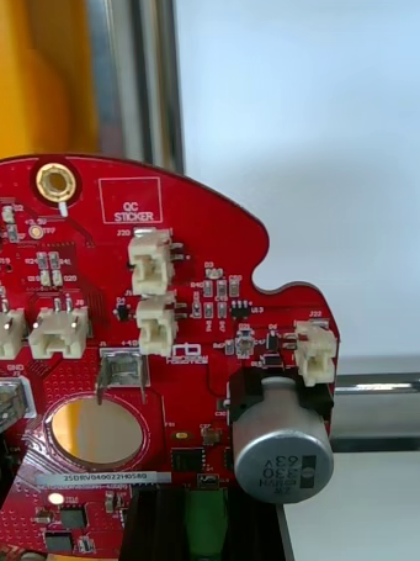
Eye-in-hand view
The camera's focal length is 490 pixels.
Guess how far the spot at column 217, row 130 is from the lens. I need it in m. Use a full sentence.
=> Seen from the camera, the spot at column 217, row 130 lies at a depth of 0.188 meters.
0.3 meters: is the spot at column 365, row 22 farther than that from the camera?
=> no
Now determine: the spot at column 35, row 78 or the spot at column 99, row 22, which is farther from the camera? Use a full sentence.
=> Of the spot at column 35, row 78 and the spot at column 99, row 22, the camera is farther from the spot at column 35, row 78.
